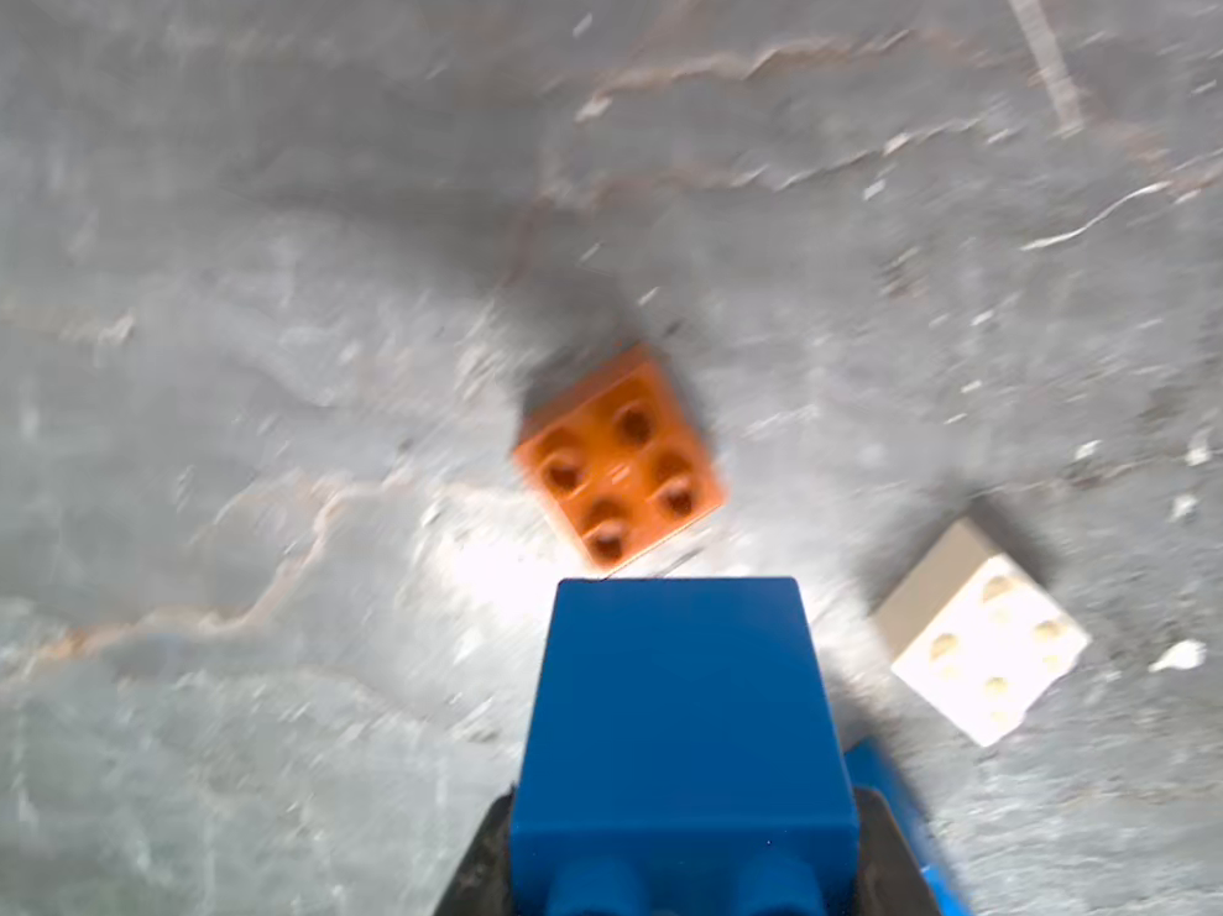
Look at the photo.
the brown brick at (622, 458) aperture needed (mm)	31
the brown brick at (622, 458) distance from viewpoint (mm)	158
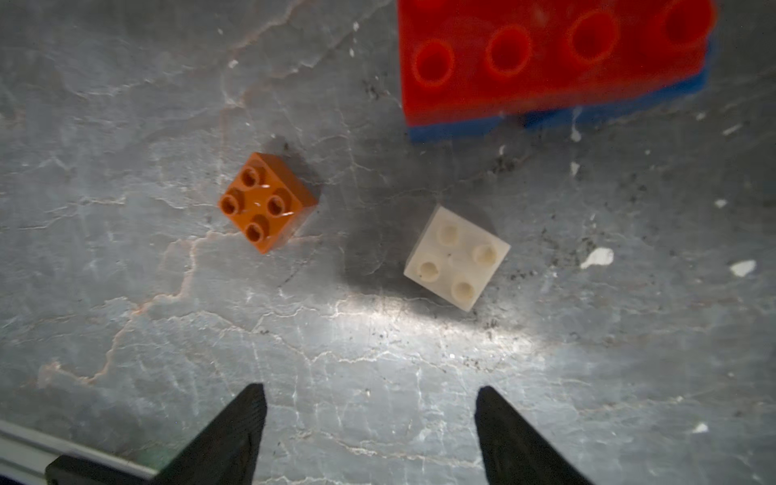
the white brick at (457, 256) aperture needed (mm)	32
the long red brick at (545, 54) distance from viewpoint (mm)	60
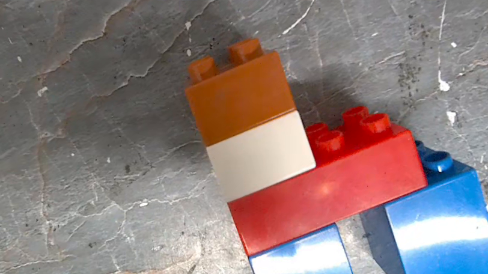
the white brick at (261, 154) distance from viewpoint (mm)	130
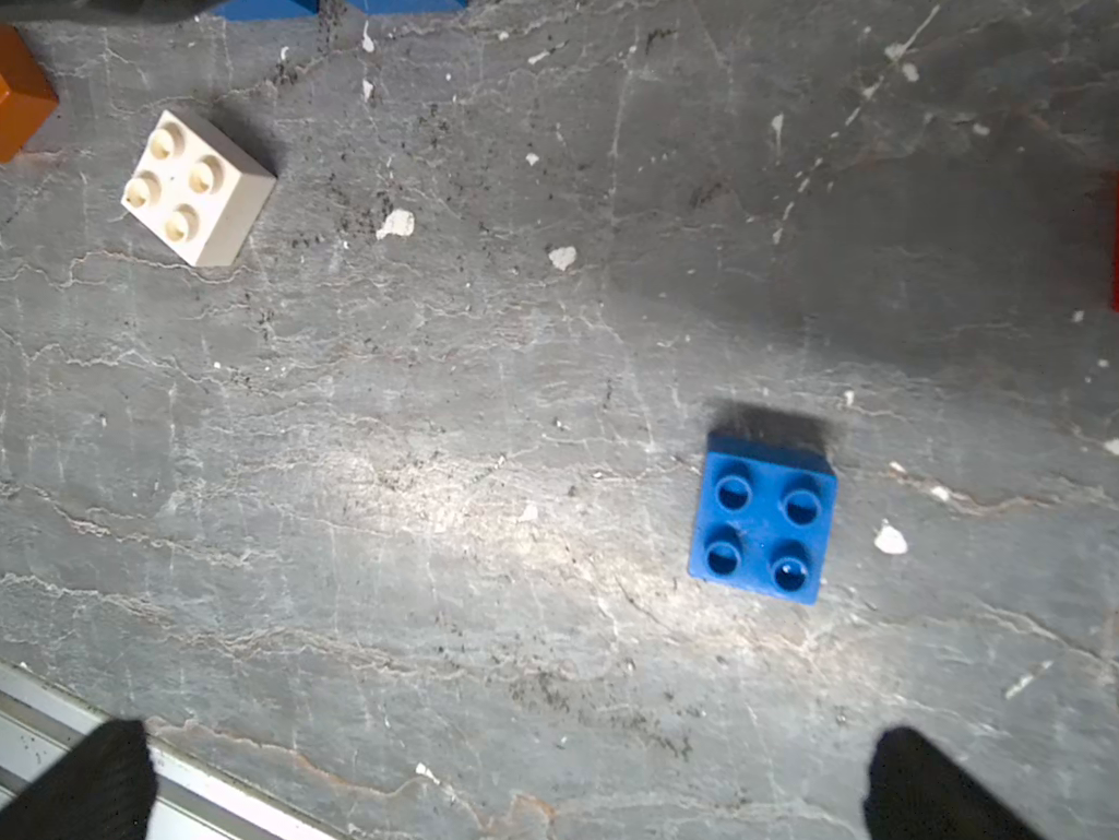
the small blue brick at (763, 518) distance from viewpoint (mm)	182
